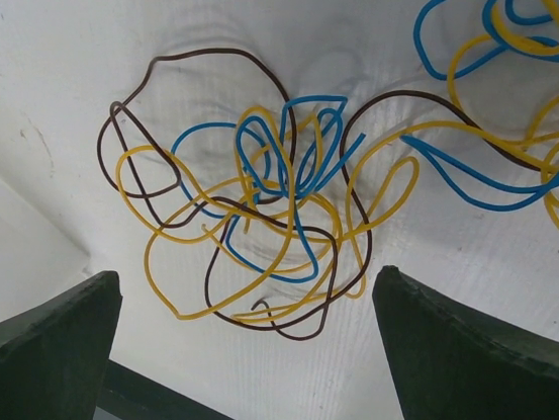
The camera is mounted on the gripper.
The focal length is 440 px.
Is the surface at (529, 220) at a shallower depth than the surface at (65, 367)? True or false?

false

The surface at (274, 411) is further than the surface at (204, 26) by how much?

15 centimeters

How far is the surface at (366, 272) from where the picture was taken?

21 centimeters

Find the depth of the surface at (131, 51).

19 centimeters

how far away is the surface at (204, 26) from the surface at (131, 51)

4 centimeters

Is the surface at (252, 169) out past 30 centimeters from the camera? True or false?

false

